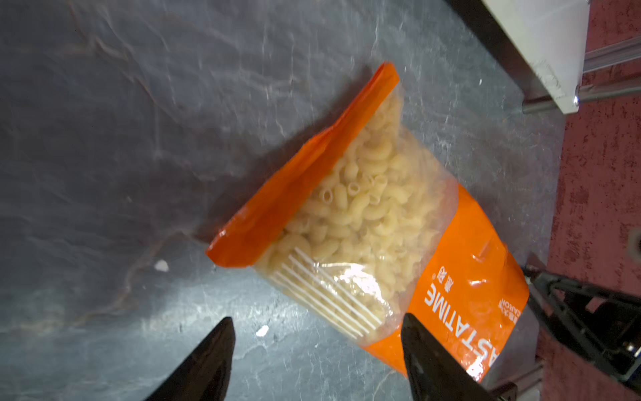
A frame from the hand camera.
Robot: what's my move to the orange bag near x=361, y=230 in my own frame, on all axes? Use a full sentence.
3.1 centimeters to the right, 0.2 centimeters up and 6.5 centimeters forward to get there.
